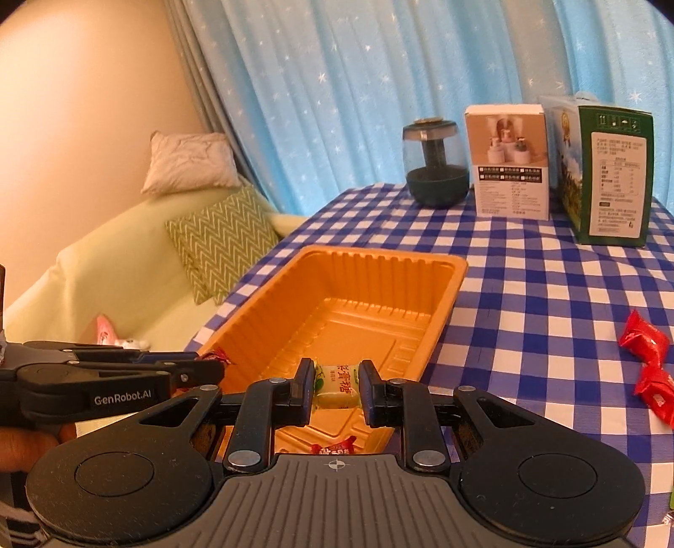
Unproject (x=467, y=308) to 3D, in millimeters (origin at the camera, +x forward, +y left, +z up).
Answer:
(334, -148, -18)

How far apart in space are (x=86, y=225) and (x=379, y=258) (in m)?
1.42

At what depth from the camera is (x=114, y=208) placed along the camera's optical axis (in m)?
1.18

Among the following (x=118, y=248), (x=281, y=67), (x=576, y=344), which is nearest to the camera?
(x=576, y=344)

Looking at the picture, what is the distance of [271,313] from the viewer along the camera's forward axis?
0.36 meters

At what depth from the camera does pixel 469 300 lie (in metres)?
0.34

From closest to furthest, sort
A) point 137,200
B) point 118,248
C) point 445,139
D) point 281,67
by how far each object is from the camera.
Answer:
point 445,139 < point 281,67 < point 118,248 < point 137,200

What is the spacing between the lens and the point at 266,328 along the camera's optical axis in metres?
0.35

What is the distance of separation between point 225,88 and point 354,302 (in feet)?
4.20

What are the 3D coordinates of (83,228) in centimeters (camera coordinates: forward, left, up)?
(107.9, 115.0, 28.9)

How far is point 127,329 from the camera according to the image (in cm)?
110.4

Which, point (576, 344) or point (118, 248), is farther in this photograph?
point (118, 248)

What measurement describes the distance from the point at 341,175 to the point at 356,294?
0.81 metres

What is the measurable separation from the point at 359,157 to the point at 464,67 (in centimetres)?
48.7

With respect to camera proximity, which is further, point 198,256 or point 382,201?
point 198,256

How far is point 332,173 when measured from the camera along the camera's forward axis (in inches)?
43.42

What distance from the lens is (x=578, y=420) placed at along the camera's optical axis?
0.19m

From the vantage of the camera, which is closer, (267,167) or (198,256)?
(198,256)

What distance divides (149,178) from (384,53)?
1.04 m

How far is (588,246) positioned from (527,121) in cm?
20.6

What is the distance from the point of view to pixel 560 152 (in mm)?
383

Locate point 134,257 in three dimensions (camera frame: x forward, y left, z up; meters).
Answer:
(1.082, 0.813, 0.138)

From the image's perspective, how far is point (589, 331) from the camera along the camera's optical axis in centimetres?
24.6
